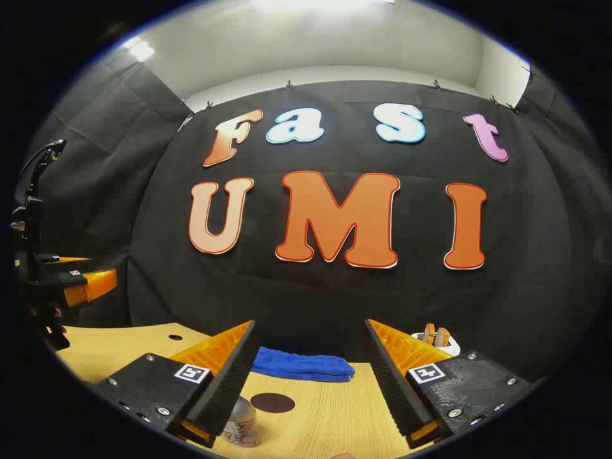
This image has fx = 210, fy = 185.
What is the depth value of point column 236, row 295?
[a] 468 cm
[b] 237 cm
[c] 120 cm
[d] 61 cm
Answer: [d] 61 cm
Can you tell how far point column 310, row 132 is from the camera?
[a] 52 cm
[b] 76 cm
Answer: [b] 76 cm
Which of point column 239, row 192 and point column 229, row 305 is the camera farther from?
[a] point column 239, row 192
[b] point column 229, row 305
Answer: [a] point column 239, row 192
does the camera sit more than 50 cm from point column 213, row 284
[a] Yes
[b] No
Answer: [a] Yes
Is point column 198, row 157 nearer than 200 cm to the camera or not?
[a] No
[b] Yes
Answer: [b] Yes
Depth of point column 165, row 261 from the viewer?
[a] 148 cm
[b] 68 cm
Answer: [b] 68 cm
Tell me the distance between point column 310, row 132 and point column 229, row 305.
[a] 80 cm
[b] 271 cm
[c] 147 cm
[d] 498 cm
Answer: [a] 80 cm
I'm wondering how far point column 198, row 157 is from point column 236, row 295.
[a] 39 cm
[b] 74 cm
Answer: [b] 74 cm
